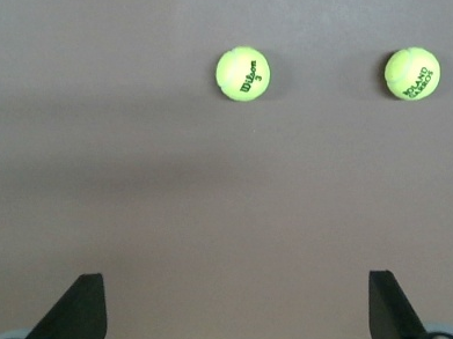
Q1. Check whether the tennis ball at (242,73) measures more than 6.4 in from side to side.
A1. no

